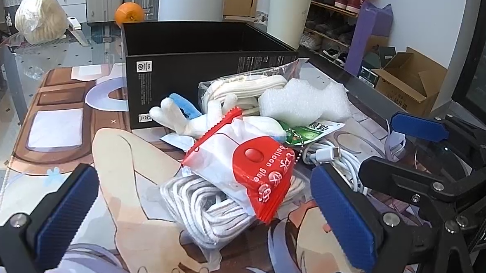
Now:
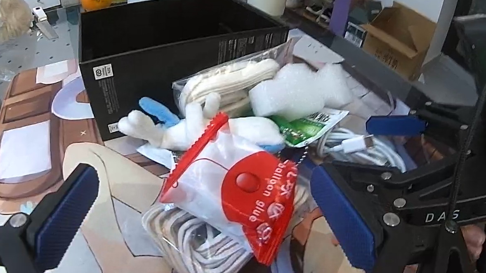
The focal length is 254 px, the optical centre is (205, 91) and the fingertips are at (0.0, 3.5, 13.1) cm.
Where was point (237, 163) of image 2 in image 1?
[246, 141]
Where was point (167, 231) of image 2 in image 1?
[182, 194]
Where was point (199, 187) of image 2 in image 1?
[216, 153]
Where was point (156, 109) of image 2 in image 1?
[183, 103]
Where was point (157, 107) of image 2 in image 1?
[184, 102]
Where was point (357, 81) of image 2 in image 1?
[358, 108]
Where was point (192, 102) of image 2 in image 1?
[213, 100]
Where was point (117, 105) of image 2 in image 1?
[150, 97]
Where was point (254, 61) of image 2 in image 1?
[266, 74]
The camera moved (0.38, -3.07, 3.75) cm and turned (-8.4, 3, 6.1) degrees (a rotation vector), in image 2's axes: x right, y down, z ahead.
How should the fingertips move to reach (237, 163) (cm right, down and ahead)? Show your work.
In image 1: (246, 141)
Lens distortion: small
Without the rotation = (246, 141) rotated by (8.4, -3, -6.1) degrees = (235, 99)
Disparity in y = 99 - 163 = -64 px
Pixels from centre = 99 - 91 = 8 px
Depth = (focal length × move down - pixels from centre × move ahead) / disparity = (254 × (-3.07) - 8 × 3.75) / (-64) = (-779.78 - 30) / (-64) = -809.78 / (-64) = 12.7 cm
Right of the camera = (x - centre x) × depth / focal length = (237 - 205) × 12.7 / 254 = 1.6 cm
Down from the camera = (y - centre y) × depth / focal length = (163 - 91) × 12.7 / 254 = 3.6 cm
From the fingertips = (right, down, depth) - fingertips = (1.6, 3.6, 12.7) - (0.0, 3.5, 13.1) = (1.6, 0.1, -0.4) cm
Between the fingers? yes
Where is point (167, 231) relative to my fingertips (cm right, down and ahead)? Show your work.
In image 1: (182, 194)
Lens distortion: too large to triangulate
Estimated depth ≈ 11.8 cm
Right of the camera ≈ -2.0 cm
Down from the camera ≈ 7.4 cm
From the fingertips = (right, down, depth) - fingertips = (-2.0, 7.4, 11.8) - (0.0, 3.5, 13.1) = (-2.0, 3.9, -1.3) cm
Between the fingers? no
